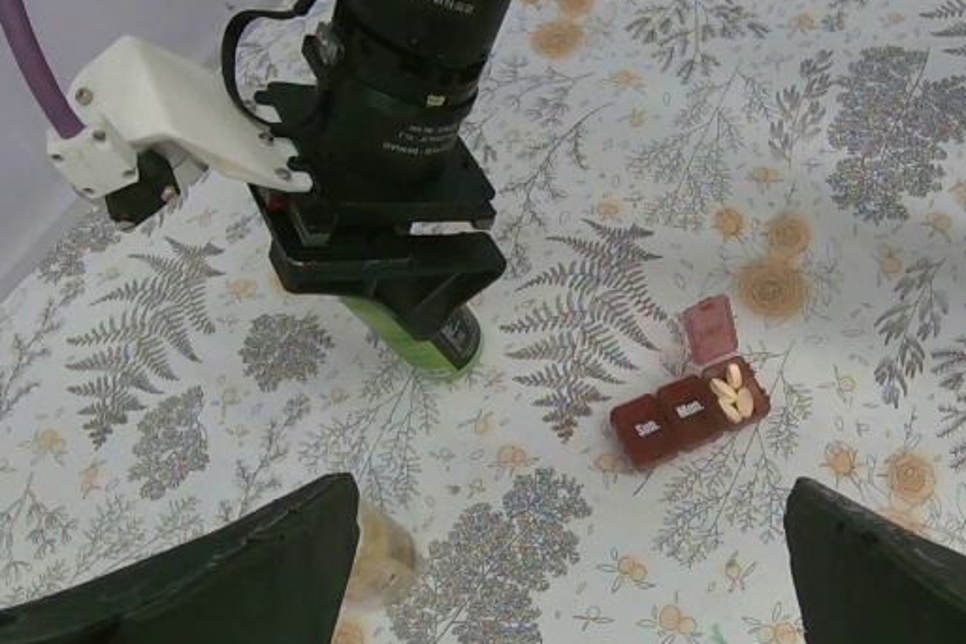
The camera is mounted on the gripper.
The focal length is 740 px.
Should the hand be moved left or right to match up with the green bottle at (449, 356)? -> Left.
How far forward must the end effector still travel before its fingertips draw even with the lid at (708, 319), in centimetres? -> Looks like 21.9 centimetres.
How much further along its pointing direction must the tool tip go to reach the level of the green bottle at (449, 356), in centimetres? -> Around 21.3 centimetres to go.
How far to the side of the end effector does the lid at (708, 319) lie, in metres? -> I'd say 0.075 metres right.
